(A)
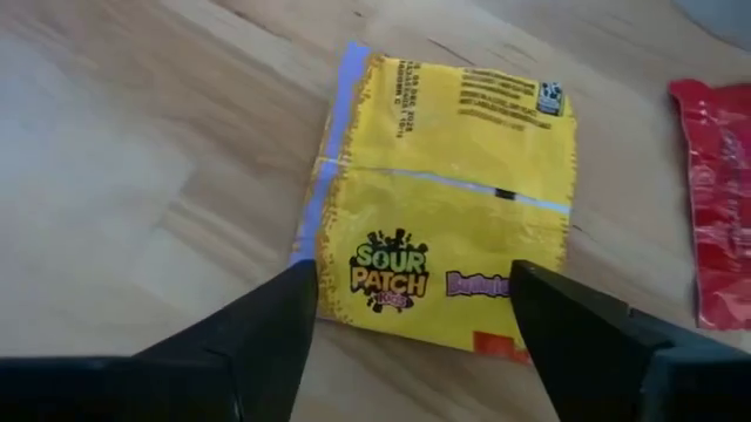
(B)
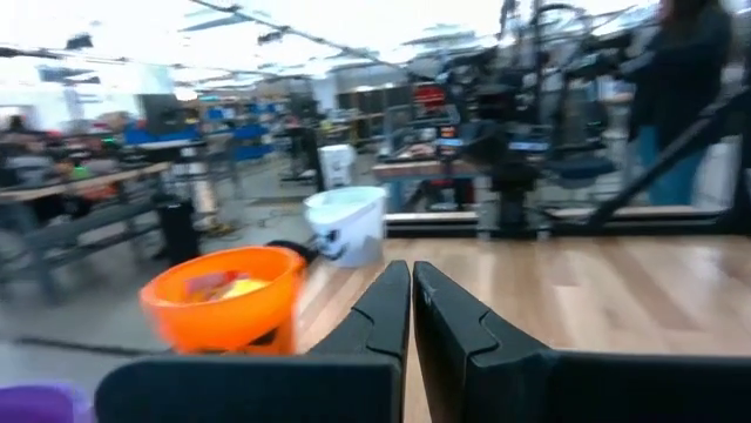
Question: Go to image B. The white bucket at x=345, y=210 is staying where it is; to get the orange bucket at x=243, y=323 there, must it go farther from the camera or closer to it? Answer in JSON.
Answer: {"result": "farther"}

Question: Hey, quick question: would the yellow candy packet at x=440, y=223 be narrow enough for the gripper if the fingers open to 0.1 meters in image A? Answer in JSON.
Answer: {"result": true}

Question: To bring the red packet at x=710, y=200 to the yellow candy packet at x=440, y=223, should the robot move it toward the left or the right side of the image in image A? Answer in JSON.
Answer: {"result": "left"}

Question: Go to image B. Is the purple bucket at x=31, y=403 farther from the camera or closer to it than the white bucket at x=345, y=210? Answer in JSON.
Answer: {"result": "closer"}

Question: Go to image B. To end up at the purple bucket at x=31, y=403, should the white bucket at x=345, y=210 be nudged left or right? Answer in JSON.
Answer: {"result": "left"}

